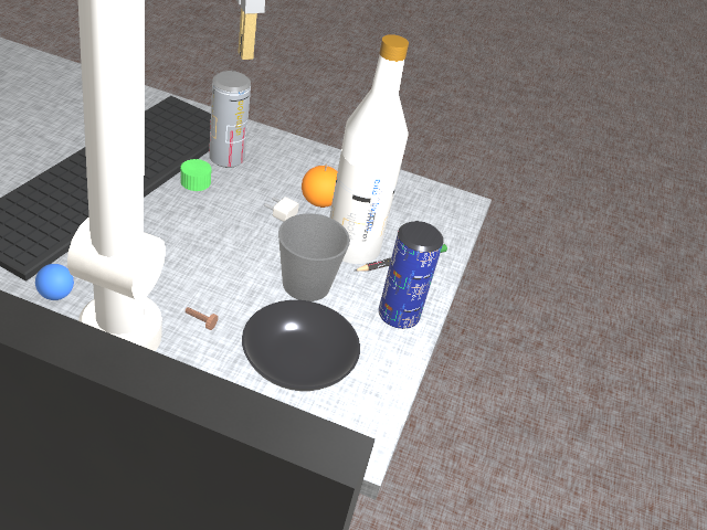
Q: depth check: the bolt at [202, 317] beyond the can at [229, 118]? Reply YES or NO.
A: NO
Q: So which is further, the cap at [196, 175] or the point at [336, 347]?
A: cap at [196, 175]
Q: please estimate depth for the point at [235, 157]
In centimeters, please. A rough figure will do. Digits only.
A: 117
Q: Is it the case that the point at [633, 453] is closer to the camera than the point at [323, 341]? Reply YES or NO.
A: NO
